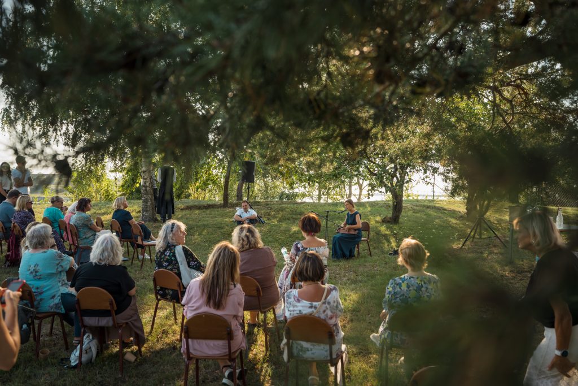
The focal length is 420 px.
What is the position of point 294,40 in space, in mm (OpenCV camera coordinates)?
(16, -448, 1240)

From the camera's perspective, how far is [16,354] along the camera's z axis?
7.40 ft

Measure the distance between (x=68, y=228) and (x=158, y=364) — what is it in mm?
4390

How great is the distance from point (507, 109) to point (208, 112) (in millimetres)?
3407

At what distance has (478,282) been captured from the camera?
1.21 meters

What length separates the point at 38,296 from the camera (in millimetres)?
4406

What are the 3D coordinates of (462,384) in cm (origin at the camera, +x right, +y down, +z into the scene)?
(45, 50, 111)

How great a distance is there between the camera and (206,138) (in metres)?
1.77

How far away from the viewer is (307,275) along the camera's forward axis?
366cm

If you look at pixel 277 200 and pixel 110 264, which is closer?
pixel 110 264

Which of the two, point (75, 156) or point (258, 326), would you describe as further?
point (258, 326)

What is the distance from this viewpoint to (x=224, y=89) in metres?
1.55

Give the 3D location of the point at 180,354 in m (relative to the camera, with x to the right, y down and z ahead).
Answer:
(-1.15, 1.71, 4.49)

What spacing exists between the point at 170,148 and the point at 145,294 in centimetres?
547

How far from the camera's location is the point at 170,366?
421 centimetres

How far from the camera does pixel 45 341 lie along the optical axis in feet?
15.7

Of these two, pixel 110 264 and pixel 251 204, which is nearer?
pixel 110 264

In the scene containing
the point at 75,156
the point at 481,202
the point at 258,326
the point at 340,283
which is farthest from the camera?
the point at 340,283

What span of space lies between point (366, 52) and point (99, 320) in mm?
3600

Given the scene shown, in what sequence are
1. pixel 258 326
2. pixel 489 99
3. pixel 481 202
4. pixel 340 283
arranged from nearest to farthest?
pixel 481 202 → pixel 489 99 → pixel 258 326 → pixel 340 283

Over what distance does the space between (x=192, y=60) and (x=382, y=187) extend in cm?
1217

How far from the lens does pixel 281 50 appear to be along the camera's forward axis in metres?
1.22

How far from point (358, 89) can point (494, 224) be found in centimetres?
96
